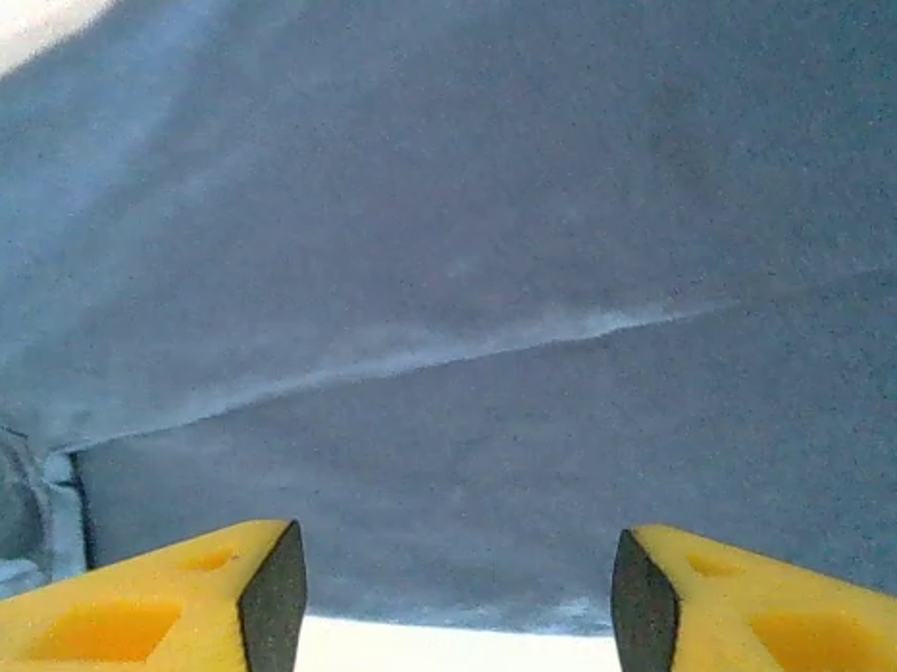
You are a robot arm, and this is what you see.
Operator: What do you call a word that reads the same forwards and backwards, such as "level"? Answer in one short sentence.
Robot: It is called a palindrome.
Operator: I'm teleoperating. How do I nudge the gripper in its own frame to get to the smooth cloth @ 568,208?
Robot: Right: 24 mm, up: 12 mm, forward: 89 mm
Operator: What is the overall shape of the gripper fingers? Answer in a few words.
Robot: Wedge-like, tapering towards the tips
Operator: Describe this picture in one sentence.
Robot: A dark blue-grey cloth with a long crease lies on a white surface, with two yellow gripper fingers with dark tips reaching in from the bottom corners.
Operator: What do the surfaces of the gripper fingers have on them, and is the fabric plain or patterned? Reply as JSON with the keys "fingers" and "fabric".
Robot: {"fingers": "recessed openings", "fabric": "plain"}
